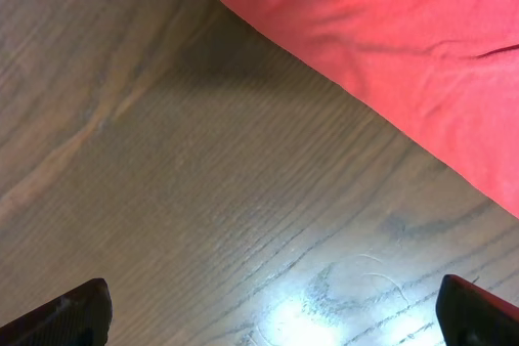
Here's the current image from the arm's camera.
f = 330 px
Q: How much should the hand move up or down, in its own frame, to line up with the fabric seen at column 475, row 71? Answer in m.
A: Up 0.049 meters
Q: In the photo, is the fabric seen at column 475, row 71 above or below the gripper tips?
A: Above
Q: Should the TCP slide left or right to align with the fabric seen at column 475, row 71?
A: Right
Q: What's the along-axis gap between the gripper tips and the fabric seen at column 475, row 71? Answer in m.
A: 0.151 meters
